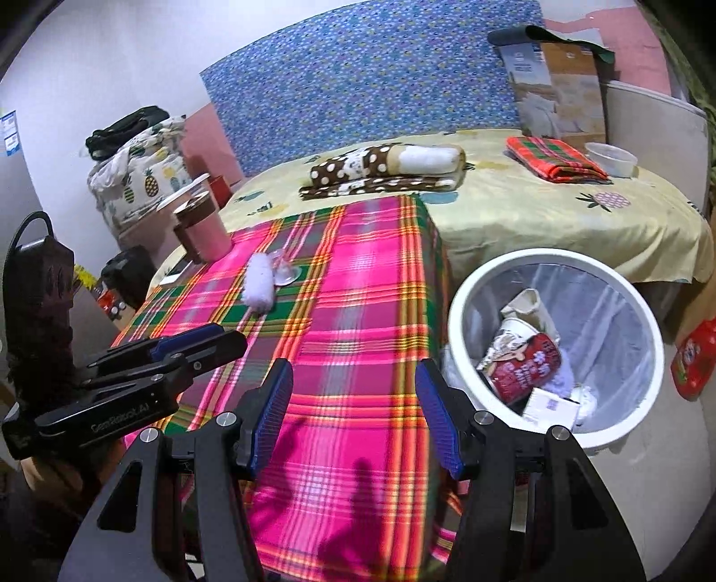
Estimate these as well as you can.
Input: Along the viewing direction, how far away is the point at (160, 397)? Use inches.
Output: ~3.8 inches
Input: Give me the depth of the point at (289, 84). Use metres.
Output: ~1.117 metres
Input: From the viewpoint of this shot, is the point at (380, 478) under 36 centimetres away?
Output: yes
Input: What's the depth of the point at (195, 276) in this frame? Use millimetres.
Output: ~503 millimetres
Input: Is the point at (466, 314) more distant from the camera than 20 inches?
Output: no
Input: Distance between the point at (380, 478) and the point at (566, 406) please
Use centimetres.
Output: ~16.7 centimetres
